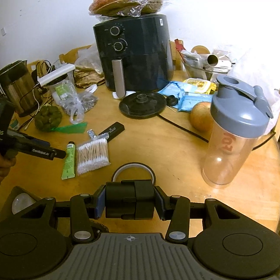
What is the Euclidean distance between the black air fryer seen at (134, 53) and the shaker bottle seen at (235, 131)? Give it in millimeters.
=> about 408 mm
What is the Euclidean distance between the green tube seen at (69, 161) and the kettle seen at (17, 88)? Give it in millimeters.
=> about 514 mm
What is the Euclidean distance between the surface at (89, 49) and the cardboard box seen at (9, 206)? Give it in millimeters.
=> about 822 mm
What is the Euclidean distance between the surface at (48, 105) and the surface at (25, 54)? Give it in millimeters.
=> about 942 mm
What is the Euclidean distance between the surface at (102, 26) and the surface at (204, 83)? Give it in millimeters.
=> about 383 mm
